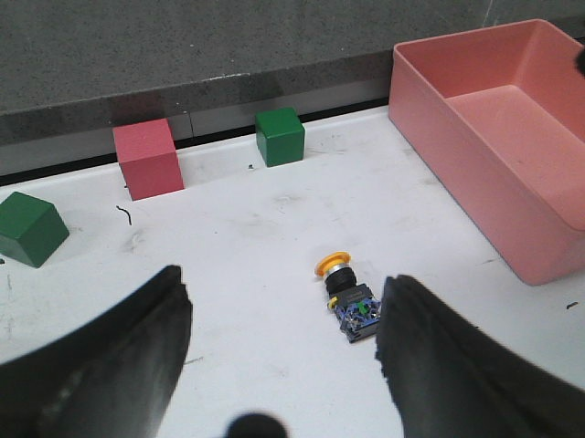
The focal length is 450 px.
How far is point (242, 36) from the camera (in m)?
0.58
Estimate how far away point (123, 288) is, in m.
0.43
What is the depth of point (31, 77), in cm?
50.3
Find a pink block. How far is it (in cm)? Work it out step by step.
Pixel: (144, 146)
Endpoints: (139, 123), (156, 195)
Apparent size = sqrt((156 - 139)^2 + (195 - 123)^2) = 74 px
Real size: about 8.3 cm
Depth = focal length * real size / apparent size = 450 * 8.3 / 74 = 50.5 cm
